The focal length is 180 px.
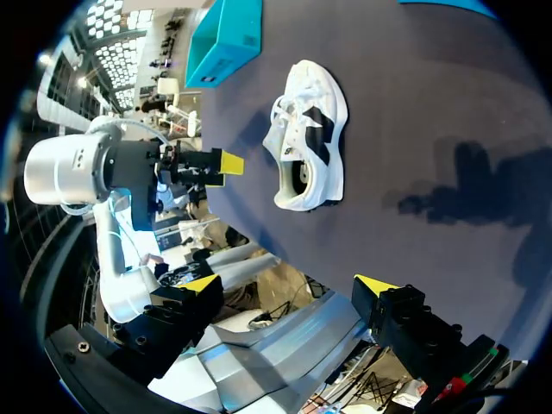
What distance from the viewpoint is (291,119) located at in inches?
10.06

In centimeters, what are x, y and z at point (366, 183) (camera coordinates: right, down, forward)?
(13.7, -5.0, 29.4)

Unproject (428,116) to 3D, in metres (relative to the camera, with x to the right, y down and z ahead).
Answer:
(0.204, -0.140, 0.178)

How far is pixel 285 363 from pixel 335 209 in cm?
51.8

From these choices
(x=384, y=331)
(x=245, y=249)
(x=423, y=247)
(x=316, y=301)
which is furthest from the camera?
(x=245, y=249)

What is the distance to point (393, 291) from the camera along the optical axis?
0.074m

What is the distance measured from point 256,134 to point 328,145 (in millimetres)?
283

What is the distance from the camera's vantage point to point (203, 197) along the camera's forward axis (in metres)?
3.317

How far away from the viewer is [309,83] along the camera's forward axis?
0.235m

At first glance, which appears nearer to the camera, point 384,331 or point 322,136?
point 384,331

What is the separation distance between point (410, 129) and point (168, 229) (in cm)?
565.5

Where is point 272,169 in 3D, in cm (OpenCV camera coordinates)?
(-4.3, -11.4, 47.8)

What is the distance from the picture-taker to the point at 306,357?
1.581 ft

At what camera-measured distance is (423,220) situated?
230 mm

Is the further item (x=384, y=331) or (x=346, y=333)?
(x=346, y=333)

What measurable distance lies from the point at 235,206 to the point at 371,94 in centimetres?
61.3

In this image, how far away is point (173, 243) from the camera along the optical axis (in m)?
4.520

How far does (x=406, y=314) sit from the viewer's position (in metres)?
0.056

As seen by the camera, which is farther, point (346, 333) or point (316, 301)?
point (316, 301)

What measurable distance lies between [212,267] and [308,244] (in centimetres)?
146.6

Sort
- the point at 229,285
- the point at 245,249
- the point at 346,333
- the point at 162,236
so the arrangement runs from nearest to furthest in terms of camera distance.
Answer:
the point at 346,333, the point at 229,285, the point at 245,249, the point at 162,236

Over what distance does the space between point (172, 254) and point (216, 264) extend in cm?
344.5

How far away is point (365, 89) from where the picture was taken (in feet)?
0.776
